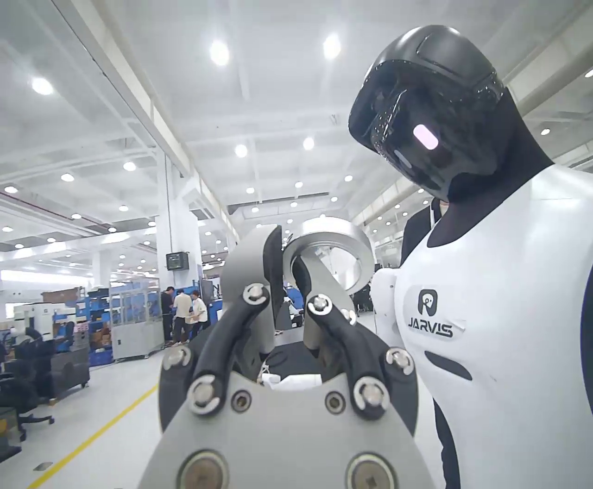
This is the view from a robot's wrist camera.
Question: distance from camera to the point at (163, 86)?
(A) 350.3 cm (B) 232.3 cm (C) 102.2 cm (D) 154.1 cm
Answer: (A) 350.3 cm

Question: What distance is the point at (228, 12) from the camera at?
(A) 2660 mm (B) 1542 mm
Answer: (A) 2660 mm

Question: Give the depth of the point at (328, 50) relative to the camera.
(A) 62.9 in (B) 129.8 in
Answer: (B) 129.8 in

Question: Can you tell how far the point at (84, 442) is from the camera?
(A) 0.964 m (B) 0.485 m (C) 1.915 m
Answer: (C) 1.915 m

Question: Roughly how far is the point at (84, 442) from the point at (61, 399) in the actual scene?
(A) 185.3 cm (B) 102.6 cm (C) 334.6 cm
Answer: (A) 185.3 cm

